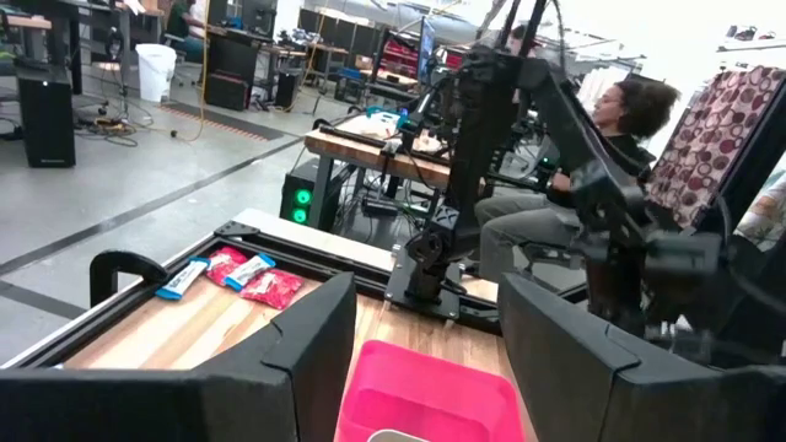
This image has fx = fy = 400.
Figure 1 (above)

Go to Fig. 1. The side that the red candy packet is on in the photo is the left.
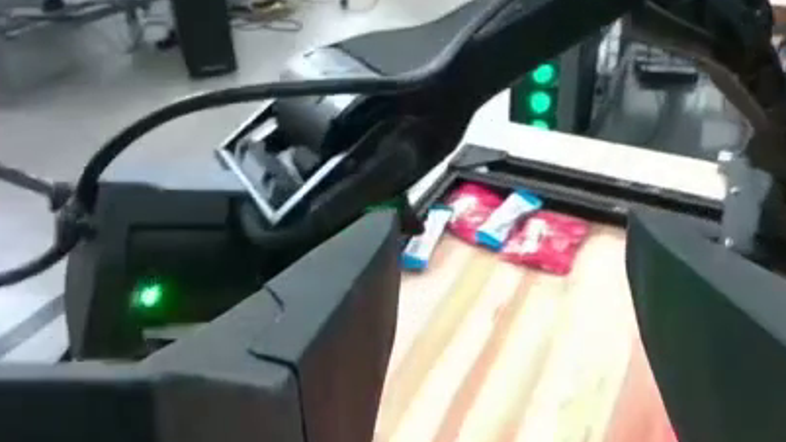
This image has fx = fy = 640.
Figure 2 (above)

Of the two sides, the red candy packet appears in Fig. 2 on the right.
